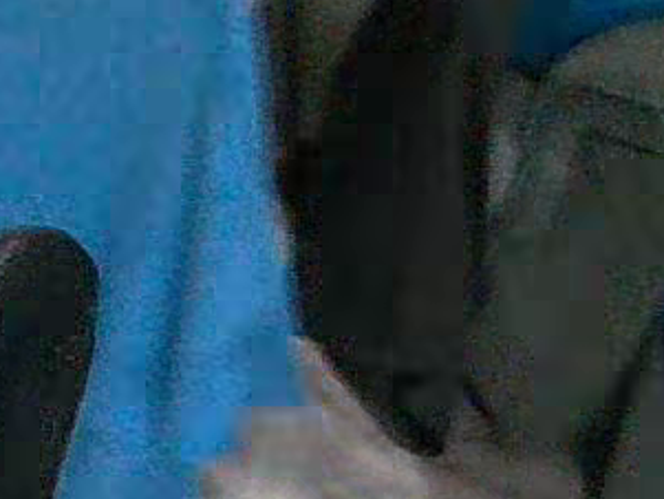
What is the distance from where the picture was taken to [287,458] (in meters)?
1.073

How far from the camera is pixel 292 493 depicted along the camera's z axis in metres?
1.035

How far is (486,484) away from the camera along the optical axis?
1.105 m

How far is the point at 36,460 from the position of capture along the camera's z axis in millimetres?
80

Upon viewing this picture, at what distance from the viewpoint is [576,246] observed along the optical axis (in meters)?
0.907

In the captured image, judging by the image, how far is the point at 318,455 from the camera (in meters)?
1.085

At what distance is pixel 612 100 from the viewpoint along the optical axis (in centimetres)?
83.2

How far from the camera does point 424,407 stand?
3.139ft

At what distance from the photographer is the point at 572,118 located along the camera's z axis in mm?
866
